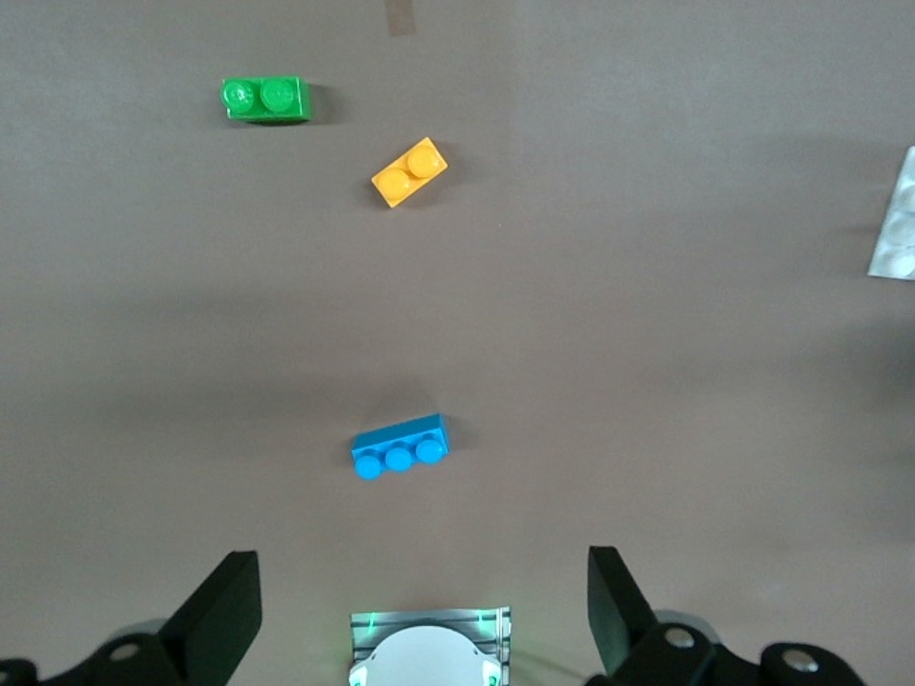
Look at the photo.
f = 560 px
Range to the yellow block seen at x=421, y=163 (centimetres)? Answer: ~46.9 centimetres.
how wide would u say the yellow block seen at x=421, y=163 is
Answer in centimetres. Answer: ~3.0 centimetres.
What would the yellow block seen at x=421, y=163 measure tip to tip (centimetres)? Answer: ~6.1 centimetres.
